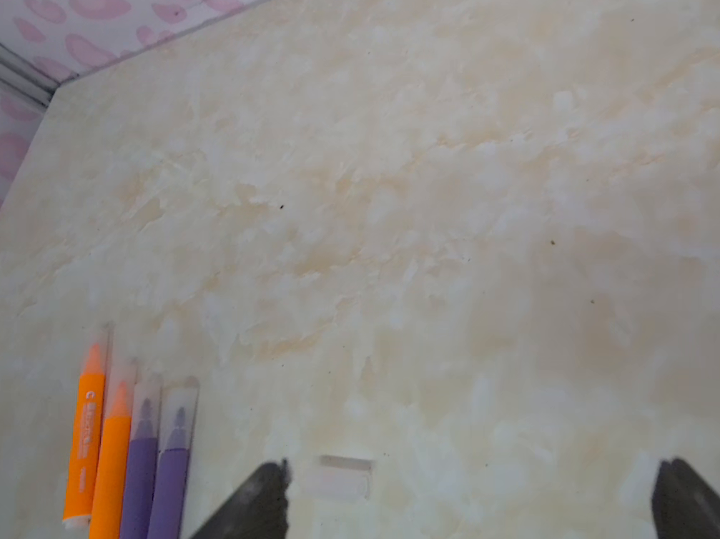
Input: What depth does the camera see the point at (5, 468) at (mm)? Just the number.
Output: 457
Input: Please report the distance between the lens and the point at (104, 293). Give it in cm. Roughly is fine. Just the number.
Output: 48
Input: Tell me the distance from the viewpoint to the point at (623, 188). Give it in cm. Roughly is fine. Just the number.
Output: 24
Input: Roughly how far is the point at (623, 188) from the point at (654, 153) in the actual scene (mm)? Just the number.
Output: 26
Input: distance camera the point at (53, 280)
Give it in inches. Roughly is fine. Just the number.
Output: 21
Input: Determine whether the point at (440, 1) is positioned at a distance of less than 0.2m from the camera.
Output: No.
